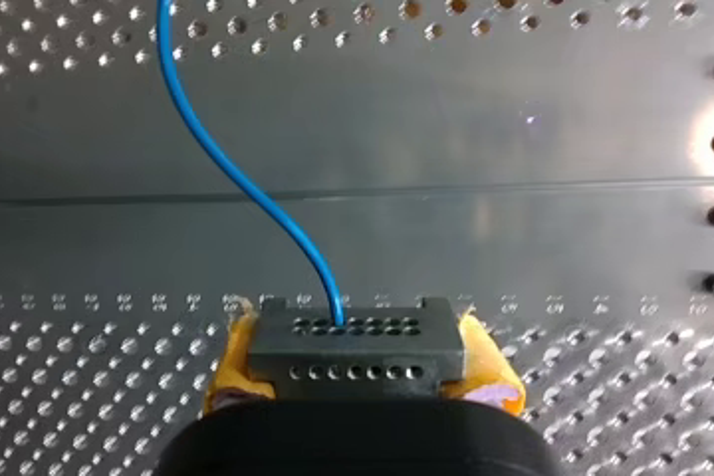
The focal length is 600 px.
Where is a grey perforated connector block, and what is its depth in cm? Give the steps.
Location: (387, 356)
Edges: (250, 349), (462, 347)
Span in the image = sqrt((462 - 250)^2 + (349 - 347)^2) = 212 px
Real span: about 3.9 cm
Distance from the camera = focal length * real span / span in the image = 600 * 3.9 / 212 = 11.0 cm
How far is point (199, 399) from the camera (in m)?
0.32
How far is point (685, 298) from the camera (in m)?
0.26
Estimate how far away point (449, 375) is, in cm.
11.0
